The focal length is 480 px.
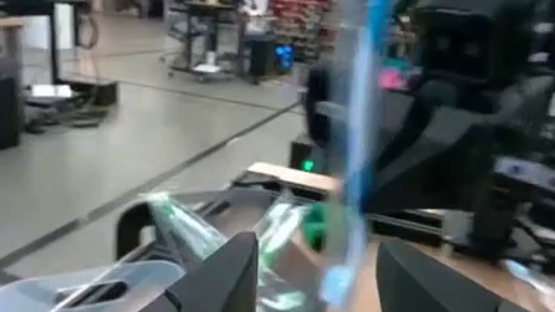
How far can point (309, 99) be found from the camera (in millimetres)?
338

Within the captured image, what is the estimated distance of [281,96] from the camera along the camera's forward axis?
18.569ft

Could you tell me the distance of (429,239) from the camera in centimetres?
64.8

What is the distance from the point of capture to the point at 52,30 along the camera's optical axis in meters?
4.21

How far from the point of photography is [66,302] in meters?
0.36

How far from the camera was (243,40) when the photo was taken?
19.561ft

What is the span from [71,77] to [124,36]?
1.64 meters

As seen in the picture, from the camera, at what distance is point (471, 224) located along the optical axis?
63.6cm

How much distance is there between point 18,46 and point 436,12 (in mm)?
4114

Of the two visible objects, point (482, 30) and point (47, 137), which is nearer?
point (482, 30)

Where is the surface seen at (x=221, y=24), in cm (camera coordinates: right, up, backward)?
(-69.4, 162.8, -601.2)

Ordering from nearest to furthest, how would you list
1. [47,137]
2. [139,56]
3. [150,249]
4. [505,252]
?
[150,249] → [505,252] → [47,137] → [139,56]

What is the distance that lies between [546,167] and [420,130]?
69 millimetres

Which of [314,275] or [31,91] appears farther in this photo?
[31,91]

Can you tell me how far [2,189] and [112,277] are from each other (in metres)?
2.71

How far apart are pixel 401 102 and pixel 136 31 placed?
6276 mm

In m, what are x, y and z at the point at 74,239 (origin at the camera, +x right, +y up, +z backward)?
(-0.962, -0.395, -2.233)

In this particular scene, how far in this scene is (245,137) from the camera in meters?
4.08

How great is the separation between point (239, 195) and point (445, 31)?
0.35 m

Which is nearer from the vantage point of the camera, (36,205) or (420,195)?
(420,195)

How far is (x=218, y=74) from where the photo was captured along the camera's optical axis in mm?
6156

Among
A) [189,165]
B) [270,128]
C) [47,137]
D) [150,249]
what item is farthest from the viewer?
[270,128]

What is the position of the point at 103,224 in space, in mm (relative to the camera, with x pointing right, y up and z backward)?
(-884, -350, -2407)
